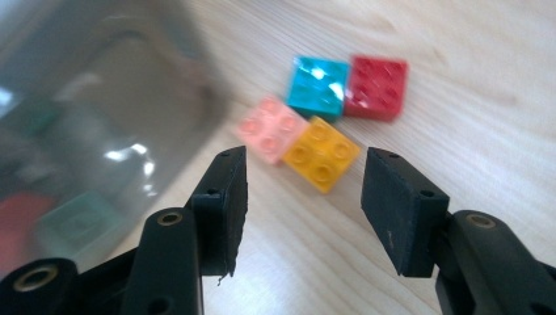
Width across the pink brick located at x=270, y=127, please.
3.1 centimeters
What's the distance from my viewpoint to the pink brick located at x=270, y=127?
16.4 centimeters
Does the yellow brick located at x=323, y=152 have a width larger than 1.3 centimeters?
Yes
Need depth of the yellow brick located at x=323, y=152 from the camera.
15.7 centimeters
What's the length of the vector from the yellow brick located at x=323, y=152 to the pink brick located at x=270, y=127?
3.3 centimeters
